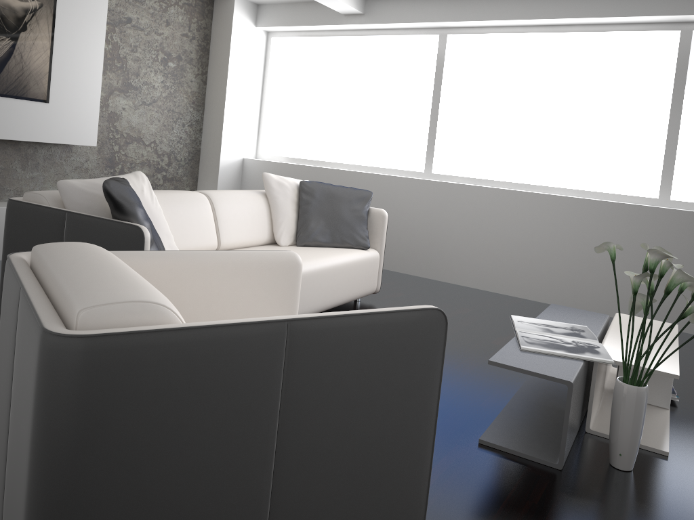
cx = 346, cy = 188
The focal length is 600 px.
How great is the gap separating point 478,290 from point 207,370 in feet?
13.6

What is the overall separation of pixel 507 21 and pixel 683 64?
1371 mm

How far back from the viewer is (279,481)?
1.25 metres

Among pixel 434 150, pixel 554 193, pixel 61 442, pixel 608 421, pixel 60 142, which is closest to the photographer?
pixel 61 442

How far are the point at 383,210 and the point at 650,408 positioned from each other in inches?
80.8

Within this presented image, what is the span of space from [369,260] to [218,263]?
222 centimetres

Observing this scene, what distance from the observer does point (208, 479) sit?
1.15 meters

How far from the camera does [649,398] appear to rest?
8.98 ft

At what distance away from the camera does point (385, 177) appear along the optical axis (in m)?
5.52

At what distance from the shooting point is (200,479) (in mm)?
1146

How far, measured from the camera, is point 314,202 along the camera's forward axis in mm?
4110

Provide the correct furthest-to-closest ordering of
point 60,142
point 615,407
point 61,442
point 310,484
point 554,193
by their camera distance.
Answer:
1. point 554,193
2. point 60,142
3. point 615,407
4. point 310,484
5. point 61,442

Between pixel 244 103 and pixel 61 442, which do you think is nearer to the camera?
pixel 61 442

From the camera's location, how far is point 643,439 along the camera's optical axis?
2.35m

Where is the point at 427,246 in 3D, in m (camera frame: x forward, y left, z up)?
(5.30, -0.71, -0.51)

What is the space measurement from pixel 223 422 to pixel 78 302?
0.36 metres

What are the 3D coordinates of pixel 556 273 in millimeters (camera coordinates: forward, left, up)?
(4731, -1658, -678)

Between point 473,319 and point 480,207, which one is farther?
point 480,207

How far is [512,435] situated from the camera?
2.27 meters

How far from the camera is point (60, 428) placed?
100 cm

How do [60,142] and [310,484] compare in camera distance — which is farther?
[60,142]

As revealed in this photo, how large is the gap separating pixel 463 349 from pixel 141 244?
6.25 ft

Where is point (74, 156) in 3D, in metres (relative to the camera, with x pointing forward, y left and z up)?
(5.01, 2.29, 0.27)
